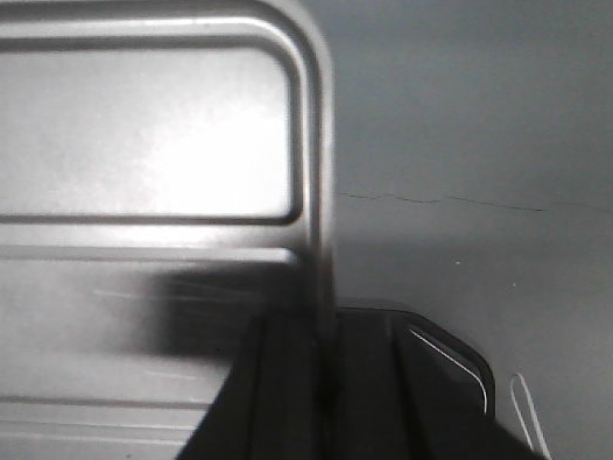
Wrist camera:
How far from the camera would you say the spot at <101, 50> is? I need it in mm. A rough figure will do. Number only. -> 121
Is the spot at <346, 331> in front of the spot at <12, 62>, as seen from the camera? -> Yes
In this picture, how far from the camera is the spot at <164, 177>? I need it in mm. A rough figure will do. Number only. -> 127
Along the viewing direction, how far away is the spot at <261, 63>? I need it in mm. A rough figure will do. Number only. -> 117
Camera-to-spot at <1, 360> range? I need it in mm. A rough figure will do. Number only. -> 143
